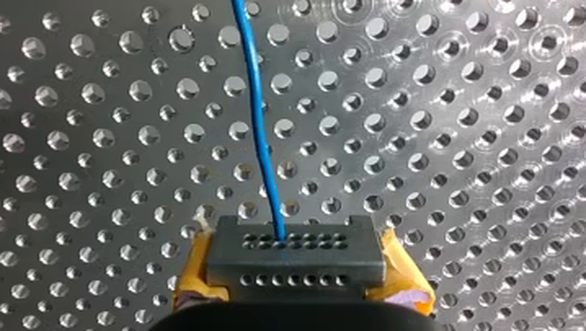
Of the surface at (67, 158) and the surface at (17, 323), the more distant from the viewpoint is the surface at (17, 323).
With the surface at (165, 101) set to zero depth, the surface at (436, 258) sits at 3.6 centimeters.
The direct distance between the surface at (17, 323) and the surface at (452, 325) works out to 23.3 centimeters.
